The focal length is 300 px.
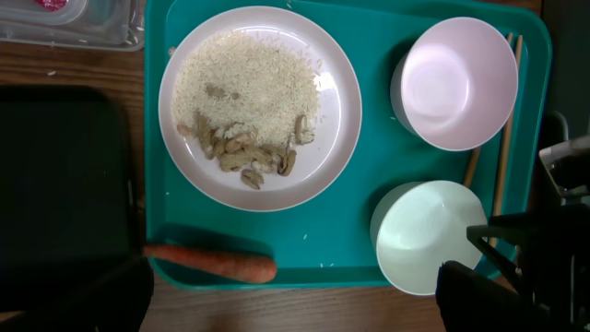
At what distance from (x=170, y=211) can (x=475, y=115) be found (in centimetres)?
32.2

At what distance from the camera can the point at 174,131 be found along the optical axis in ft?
0.89

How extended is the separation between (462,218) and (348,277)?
13.8 cm

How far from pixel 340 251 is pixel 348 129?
13.3 centimetres

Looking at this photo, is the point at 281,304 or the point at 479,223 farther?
the point at 281,304

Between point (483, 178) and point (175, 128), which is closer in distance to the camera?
point (175, 128)

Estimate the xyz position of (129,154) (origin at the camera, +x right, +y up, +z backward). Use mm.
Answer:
(-157, 12, -281)

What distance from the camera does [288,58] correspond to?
0.924 feet

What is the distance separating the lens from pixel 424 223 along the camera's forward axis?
33.4 centimetres

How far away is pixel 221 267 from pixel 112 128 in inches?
6.46

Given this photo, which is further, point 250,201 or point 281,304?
point 281,304

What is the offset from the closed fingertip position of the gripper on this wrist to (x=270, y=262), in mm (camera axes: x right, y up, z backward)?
(-25, -62, -204)

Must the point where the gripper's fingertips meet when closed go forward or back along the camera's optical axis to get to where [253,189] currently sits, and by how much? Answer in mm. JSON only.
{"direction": "forward", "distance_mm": 201}

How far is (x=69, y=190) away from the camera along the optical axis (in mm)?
275

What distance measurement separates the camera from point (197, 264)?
28.0cm

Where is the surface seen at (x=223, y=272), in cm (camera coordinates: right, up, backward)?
(-6.9, -10.0, -28.5)

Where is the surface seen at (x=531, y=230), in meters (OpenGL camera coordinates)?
(0.188, -0.050, -0.237)

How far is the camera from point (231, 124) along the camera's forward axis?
10.79 inches

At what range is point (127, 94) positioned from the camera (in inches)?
10.82

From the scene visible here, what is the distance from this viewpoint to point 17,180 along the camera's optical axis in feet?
0.88

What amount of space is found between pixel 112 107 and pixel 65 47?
0.06 meters

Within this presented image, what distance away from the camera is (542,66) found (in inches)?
12.58

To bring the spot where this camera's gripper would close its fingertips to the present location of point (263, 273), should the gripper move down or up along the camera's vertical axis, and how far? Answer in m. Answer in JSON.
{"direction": "down", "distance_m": 0.070}

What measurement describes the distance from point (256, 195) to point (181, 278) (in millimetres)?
110

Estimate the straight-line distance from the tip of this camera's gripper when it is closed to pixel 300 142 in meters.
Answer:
0.20
